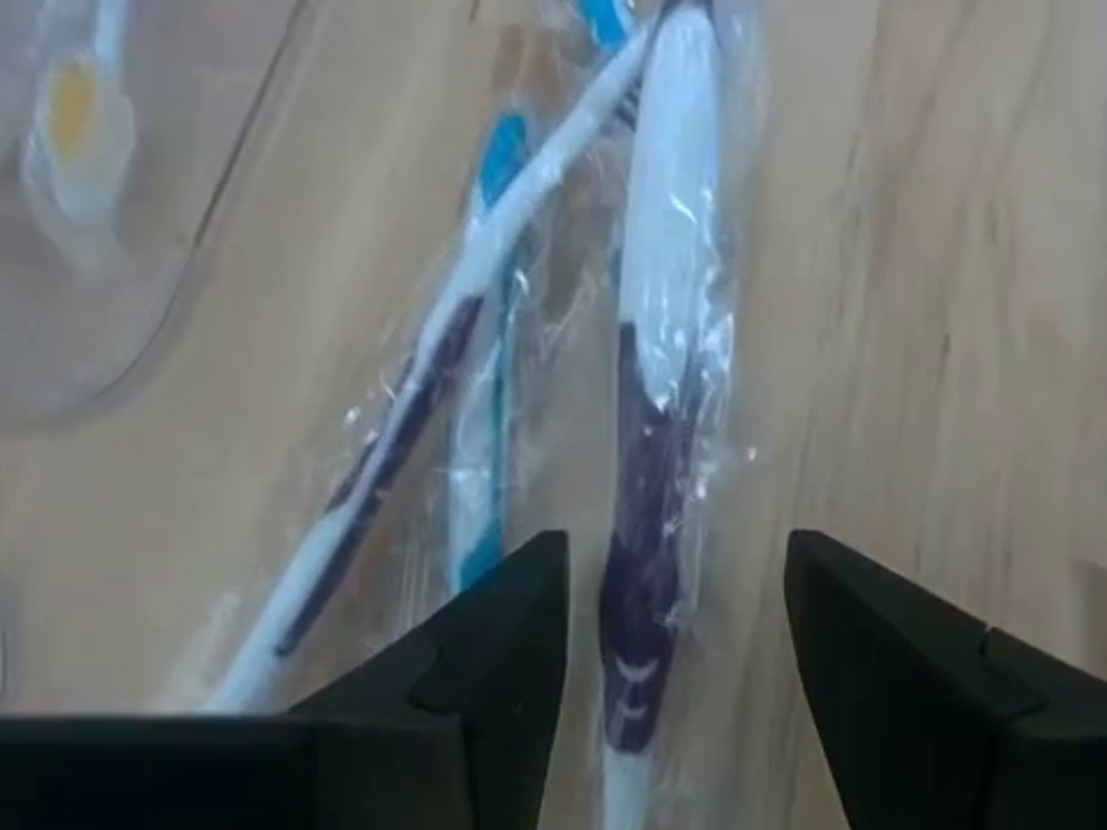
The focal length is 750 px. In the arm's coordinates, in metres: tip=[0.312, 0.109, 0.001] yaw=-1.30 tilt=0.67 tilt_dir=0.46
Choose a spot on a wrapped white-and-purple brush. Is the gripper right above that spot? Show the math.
Wrapped white-and-purple brush: at (649, 462)
Where the gripper would land: (697, 561)
Error right in the picture: about -0.007 m
Error up in the picture: about 0.015 m
Picture right, in the arm's axes = (cos(yaw), sin(yaw)) = (cos(-1.30), sin(-1.30)) = (0.267, -0.964)
Picture up, in the arm's axes = (-sin(yaw), cos(yaw)) = (0.964, 0.267)
Move = error right * picture right + error up * picture up = -0.007 * (0.267, -0.964) + 0.015 * (0.964, 0.267) = (0.013, 0.011) m
New position = tip + move = (0.312, 0.109) + (0.013, 0.011) = (0.325, 0.120) m
Distance to move = sqrt(0.013^2 + 0.011^2) = 0.017 m
Lined up (within 0.02 m)? 0.017 < 0.02, so yes
